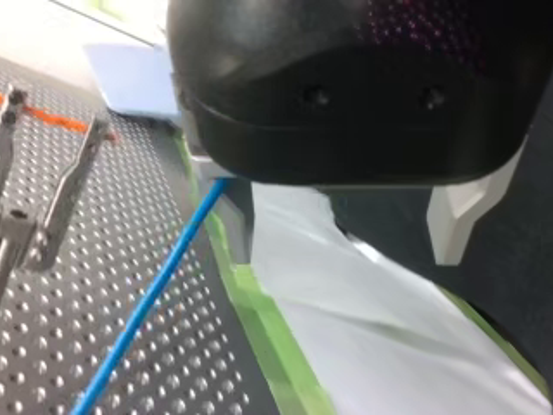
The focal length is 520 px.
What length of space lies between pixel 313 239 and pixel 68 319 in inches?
17.44

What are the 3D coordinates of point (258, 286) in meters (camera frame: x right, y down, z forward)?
(-0.017, 0.076, 0.504)

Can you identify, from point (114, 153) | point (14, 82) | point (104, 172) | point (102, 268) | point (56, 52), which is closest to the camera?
point (102, 268)

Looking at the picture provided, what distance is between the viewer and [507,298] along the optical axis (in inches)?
30.03

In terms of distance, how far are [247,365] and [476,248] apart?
0.510 meters

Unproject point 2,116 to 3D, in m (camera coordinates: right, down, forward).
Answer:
(-0.085, -0.028, 0.170)

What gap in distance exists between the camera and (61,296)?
0.360 meters

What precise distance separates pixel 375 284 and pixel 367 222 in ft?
0.612

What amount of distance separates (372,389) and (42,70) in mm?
637

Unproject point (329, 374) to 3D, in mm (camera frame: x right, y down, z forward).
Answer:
(43, 138, 428)

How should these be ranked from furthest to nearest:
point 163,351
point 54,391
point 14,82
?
1. point 14,82
2. point 163,351
3. point 54,391

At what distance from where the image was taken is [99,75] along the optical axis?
78.2 centimetres

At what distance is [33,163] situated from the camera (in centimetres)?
51.2

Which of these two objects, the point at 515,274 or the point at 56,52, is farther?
the point at 56,52

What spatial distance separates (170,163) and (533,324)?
544 millimetres

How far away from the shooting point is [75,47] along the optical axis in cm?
94.5

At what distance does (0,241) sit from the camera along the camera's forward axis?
190mm

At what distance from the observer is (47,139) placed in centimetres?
57.5

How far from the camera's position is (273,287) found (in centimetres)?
52.0

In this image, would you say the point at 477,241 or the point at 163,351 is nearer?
the point at 163,351

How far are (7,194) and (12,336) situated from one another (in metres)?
0.172

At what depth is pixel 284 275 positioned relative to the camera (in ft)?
1.840

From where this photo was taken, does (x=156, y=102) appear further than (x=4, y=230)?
Yes
